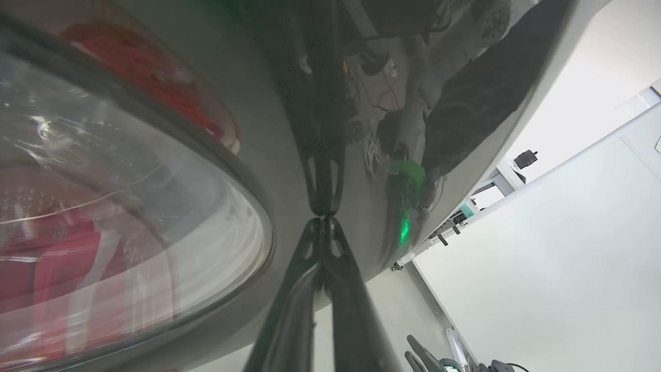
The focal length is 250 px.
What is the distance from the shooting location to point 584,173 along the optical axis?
1.102m
